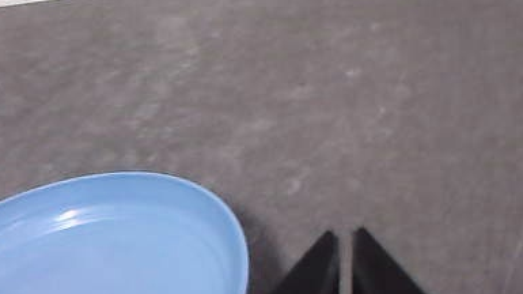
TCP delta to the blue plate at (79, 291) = left 13.3 centimeters, down 12.9 centimeters, forward 15.1 centimeters
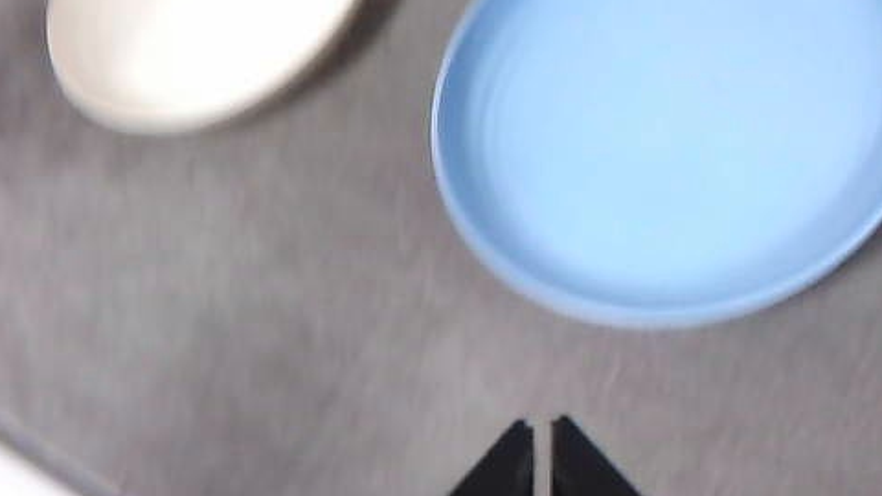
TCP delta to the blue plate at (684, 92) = right 6.2 centimeters, up 0.6 centimeters, forward 25.1 centimeters
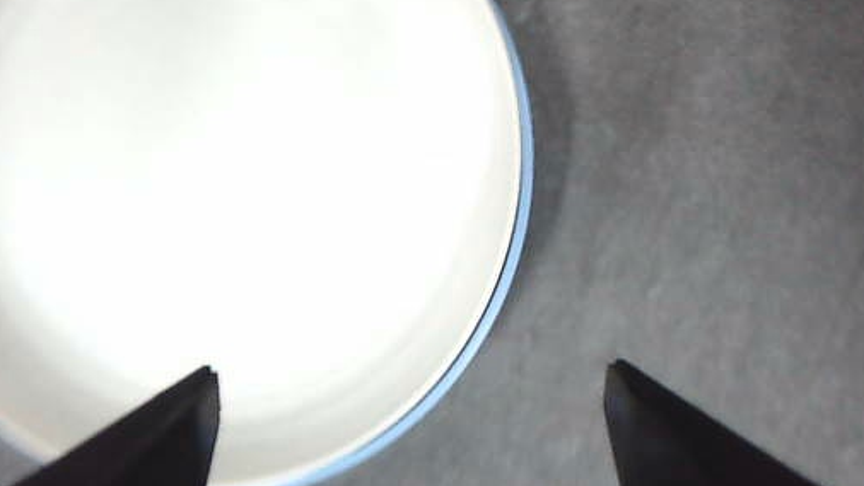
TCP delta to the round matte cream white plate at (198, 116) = left 7.3 centimeters, up 0.5 centimeters, forward 15.3 centimeters
